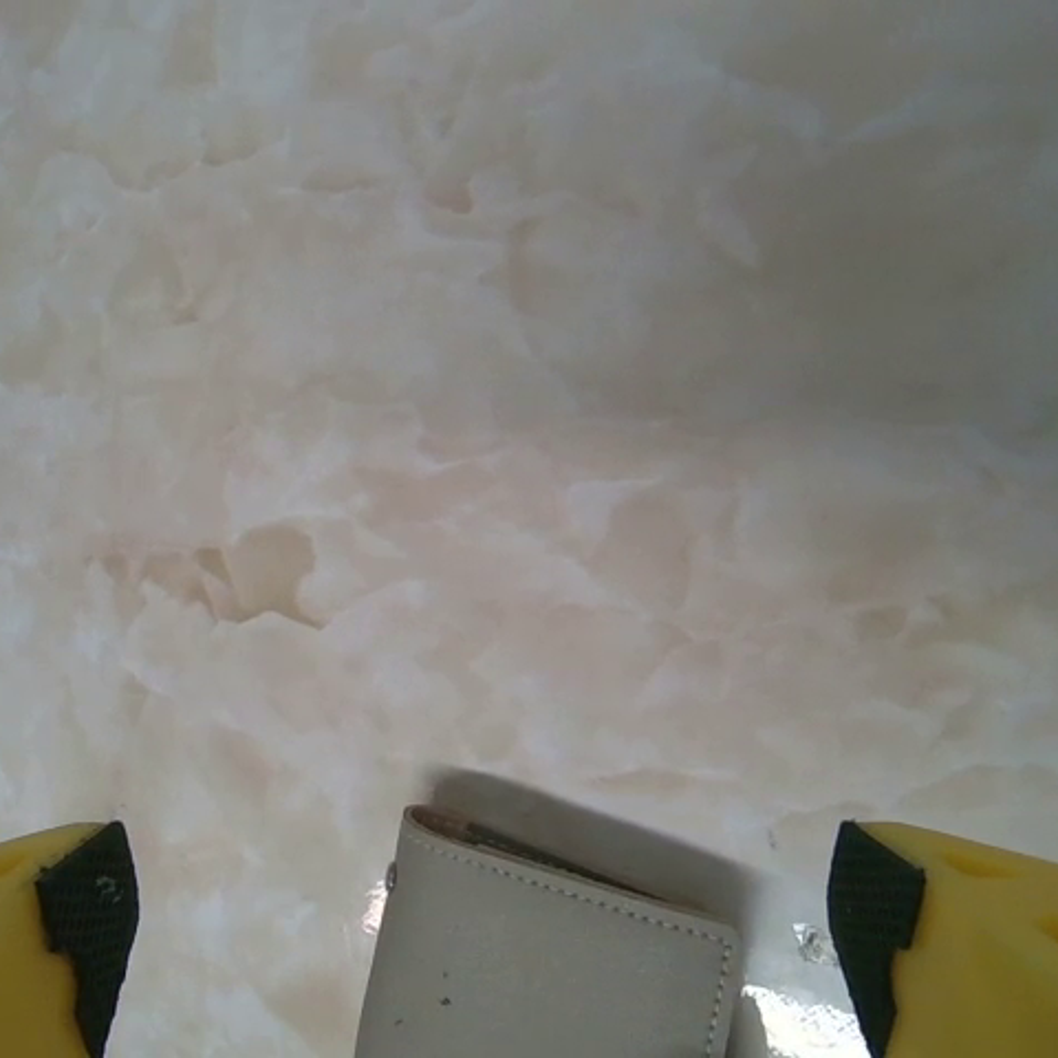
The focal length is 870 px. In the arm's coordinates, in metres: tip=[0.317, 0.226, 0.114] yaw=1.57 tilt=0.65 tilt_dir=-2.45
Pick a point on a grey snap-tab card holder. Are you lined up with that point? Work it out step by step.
Grey snap-tab card holder: at (514, 953)
Going straight down, the gripper lands at: (691, 715)
Offset right in the picture: about -0.036 m
Offset up in the picture: about -0.052 m
Picture right, in the arm's axes = (cos(yaw), sin(yaw)) = (cos(1.57), sin(1.57)) = (0.001, 1.000)
Picture up, in the arm's axes = (-sin(yaw), cos(yaw)) = (-1.000, 0.001)
Move = offset right * picture right + offset up * picture up = -0.036 * (0.001, 1.000) + (-0.052) * (-1.000, 0.001) = (0.052, -0.036) m
Target = tip + move = (0.317, 0.226) + (0.052, -0.036) = (0.369, 0.190) m
Distance to move = sqrt(0.052^2 + (-0.036)^2) = 0.063 m
Lined up (within 0.02 m)? 0.063 >= 0.02, so no
